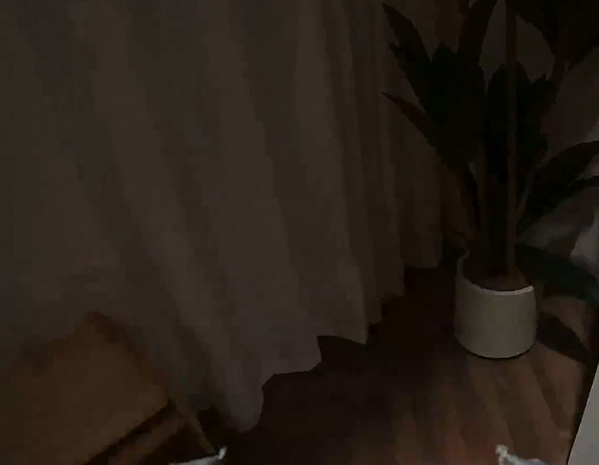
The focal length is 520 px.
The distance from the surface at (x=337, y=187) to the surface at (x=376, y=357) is 0.477 metres.
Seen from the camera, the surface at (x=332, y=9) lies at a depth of 1.038 metres.
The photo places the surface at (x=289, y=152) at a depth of 1.099 metres.
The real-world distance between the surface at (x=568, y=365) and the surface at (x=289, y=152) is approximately 0.852 metres.
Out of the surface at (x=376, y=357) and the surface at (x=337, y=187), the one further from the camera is the surface at (x=376, y=357).
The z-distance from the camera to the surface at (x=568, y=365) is 1.189 metres.
